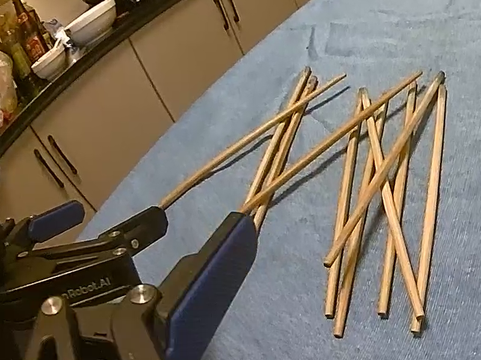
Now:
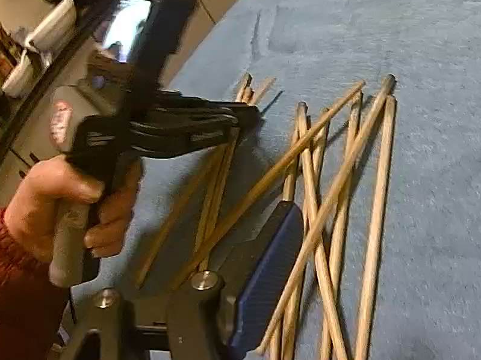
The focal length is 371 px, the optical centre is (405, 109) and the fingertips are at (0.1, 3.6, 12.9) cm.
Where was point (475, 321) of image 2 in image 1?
out of view
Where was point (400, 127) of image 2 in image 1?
[451, 107]
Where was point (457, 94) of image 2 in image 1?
out of view
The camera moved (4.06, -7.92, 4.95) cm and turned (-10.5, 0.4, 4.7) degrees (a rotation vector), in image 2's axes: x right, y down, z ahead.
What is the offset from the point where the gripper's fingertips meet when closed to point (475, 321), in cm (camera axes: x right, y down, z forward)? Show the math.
In image 1: out of view, so can't triangulate
Depth by eye: about 17.6 cm
Right of the camera: about 3.8 cm
Down from the camera: about 11.6 cm
Offset = (right, down, depth) - fingertips = (3.8, 11.6, 17.6) - (0.1, 3.6, 12.9) = (3.7, 8.0, 4.7) cm
Would closing now pinch that exact spot? no
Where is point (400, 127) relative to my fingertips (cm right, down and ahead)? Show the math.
In image 1: (451, 107)
Lens distortion: small
With the camera's turn undone = (451, 107) rotated by (10.5, -0.4, -4.7) degrees = (446, 35)
Shift in y = 35 - 127 = -92 px
Pixels from centre = 35 - 109 = -74 px
Depth = (focal length * move down - pixels from centre * move ahead) / shift = (371 * (-7.92) - (-74) * 4.95) / (-92) = (-2938.32 - (-366.3)) / (-92) = -2572.02 / (-92) = 28.0 cm
Right of the camera = (x - centre x) * depth / focal length = (400 - 405) * 28.0 / 371 = -0.4 cm
Down from the camera = (y - centre y) * depth / focal length = (127 - 109) * 28.0 / 371 = 1.4 cm
Offset = (right, down, depth) - fingertips = (-0.4, 1.4, 28.0) - (0.1, 3.6, 12.9) = (-0.5, -2.2, 15.1) cm
Would closing now pinch that exact spot? no
